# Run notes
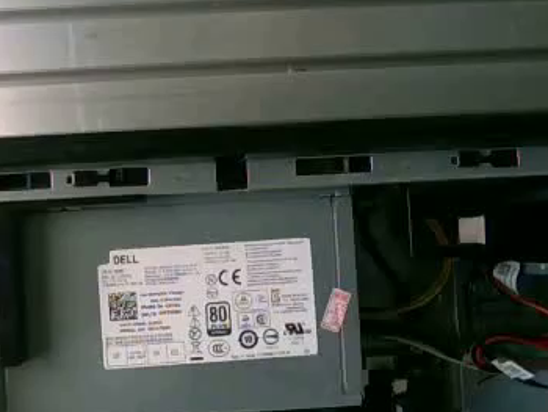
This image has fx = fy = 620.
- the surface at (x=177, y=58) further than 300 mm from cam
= Yes
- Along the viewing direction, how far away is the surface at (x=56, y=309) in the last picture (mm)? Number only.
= 213
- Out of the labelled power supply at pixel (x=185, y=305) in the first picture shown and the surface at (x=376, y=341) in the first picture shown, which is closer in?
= labelled power supply at pixel (x=185, y=305) in the first picture shown
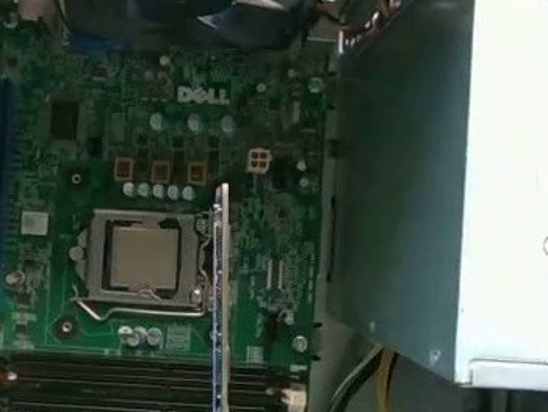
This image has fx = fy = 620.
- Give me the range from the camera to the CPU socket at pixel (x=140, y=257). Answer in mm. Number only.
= 303
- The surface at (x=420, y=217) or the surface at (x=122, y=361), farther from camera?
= surface at (x=122, y=361)
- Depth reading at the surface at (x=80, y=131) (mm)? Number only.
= 307
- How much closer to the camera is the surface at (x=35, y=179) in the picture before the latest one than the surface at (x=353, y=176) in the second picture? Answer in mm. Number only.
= 99
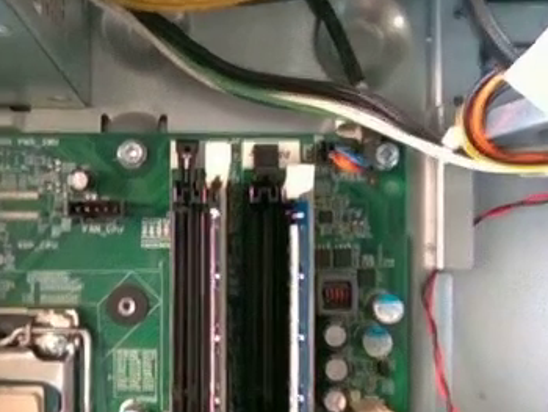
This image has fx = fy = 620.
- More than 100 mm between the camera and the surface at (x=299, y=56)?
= Yes
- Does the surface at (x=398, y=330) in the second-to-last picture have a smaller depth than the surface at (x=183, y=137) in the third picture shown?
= No
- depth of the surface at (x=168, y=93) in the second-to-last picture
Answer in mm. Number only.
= 316
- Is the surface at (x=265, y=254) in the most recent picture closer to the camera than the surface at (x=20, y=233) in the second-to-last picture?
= Yes
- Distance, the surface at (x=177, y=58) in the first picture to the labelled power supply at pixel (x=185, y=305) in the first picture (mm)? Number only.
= 206
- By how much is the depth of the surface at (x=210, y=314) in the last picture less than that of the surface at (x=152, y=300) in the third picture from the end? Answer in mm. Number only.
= 51
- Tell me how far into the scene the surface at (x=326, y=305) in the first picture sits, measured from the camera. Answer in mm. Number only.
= 230
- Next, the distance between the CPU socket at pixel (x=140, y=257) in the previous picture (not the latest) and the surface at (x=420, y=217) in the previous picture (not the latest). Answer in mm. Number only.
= 145
